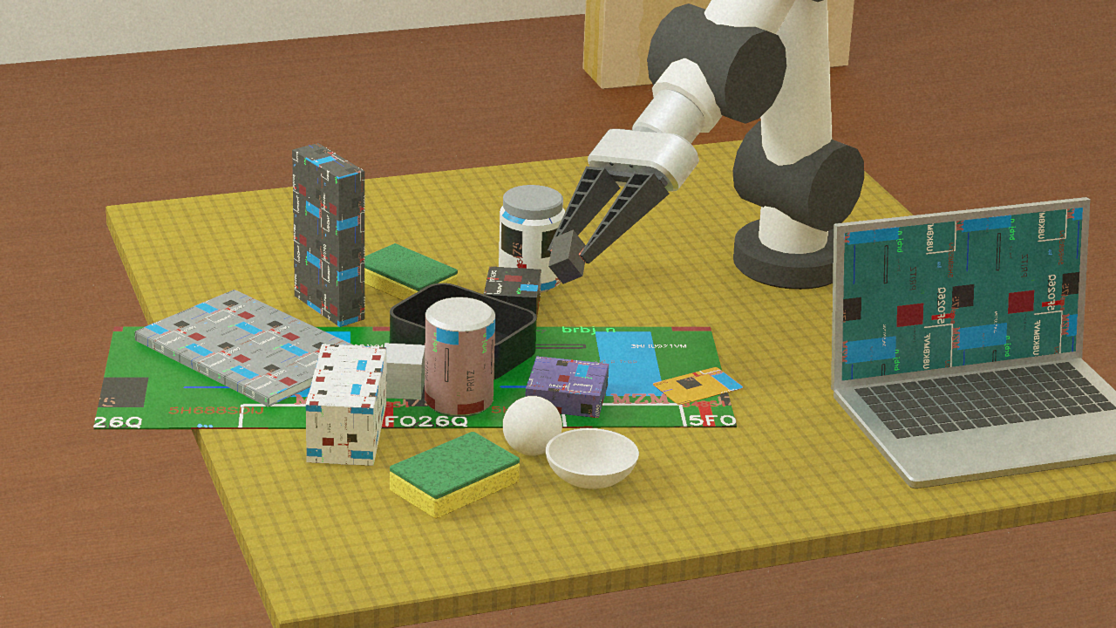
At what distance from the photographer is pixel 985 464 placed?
254.3 centimetres

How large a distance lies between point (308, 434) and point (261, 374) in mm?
180

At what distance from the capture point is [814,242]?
2930 millimetres

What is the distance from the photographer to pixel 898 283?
8.741 feet

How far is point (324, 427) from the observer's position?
2497 millimetres

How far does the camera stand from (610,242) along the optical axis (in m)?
2.646

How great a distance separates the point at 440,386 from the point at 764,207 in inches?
21.38

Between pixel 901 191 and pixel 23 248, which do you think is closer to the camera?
pixel 23 248

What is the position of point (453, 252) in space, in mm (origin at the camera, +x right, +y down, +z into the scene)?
(-127, -75, 2981)

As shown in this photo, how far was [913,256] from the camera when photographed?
2661 mm

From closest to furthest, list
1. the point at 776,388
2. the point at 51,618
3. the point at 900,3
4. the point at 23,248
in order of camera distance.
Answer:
the point at 776,388 < the point at 51,618 < the point at 23,248 < the point at 900,3

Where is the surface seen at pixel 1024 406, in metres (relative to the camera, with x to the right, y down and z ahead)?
(0.507, 0.100, 2.657)

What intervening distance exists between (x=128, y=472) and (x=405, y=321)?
1.194 meters

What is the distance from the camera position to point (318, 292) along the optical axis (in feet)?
9.206

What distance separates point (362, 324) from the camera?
2803mm

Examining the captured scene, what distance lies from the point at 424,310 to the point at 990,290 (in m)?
0.640

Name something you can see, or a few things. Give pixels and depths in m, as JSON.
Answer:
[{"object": "block", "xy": [404, 371], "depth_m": 2.628}]

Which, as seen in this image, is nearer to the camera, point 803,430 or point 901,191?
point 803,430
